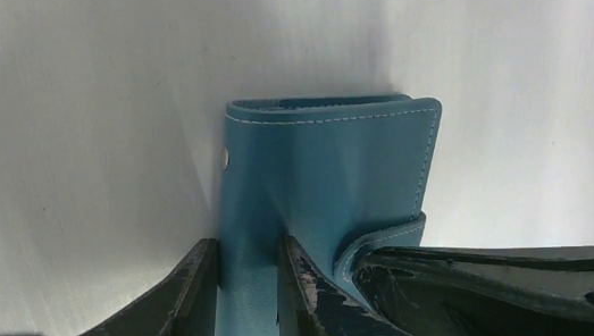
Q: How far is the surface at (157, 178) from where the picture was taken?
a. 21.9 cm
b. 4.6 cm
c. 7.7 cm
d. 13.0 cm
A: d. 13.0 cm
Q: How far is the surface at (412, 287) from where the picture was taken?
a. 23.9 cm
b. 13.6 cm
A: b. 13.6 cm
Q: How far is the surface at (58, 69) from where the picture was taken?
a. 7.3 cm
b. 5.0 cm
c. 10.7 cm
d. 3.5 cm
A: c. 10.7 cm
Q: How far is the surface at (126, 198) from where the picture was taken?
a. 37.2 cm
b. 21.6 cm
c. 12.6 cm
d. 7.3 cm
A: c. 12.6 cm
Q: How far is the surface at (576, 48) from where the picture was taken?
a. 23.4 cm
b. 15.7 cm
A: a. 23.4 cm
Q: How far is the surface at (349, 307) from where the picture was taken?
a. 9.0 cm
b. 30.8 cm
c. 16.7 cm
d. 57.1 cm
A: a. 9.0 cm
